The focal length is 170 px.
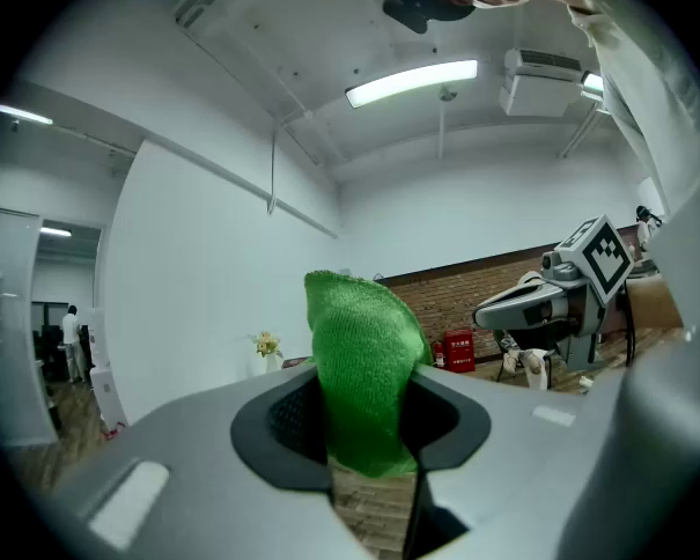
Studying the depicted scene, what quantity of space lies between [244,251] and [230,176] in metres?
0.538

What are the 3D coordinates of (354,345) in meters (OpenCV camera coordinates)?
(0.002, 0.033, 0.085)

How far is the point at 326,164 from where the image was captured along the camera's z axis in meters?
2.237

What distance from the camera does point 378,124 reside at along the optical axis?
1.680 meters

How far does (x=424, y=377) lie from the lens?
0.260ft

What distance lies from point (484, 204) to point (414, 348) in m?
2.622

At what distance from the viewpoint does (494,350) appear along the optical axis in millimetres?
1871

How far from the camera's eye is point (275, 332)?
3.928 feet

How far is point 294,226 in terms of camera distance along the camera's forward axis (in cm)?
160.8

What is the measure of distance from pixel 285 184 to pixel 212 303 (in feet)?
4.009

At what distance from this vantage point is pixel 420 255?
2.136m

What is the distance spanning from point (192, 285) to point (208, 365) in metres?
0.418

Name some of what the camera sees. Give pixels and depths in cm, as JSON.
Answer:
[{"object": "cloth", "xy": [363, 381], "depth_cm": 7.9}]

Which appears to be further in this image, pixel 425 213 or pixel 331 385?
pixel 425 213

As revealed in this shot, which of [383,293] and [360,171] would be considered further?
[360,171]

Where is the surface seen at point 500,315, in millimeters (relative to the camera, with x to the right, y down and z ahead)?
(166, 39, 154)

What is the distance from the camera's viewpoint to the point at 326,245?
216.2 centimetres

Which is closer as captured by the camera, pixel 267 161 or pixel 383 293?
pixel 383 293
